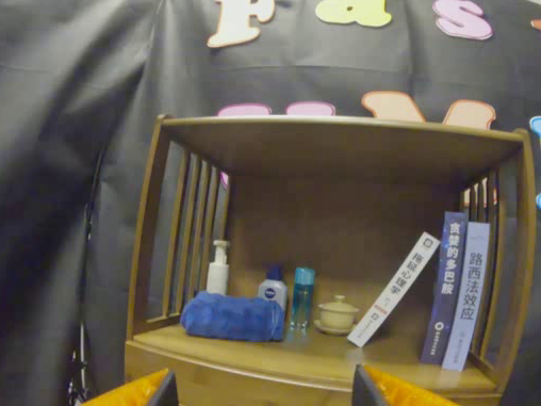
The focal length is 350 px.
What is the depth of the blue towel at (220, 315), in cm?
57.9
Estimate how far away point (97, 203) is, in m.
0.845
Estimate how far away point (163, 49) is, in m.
0.925
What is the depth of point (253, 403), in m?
0.423
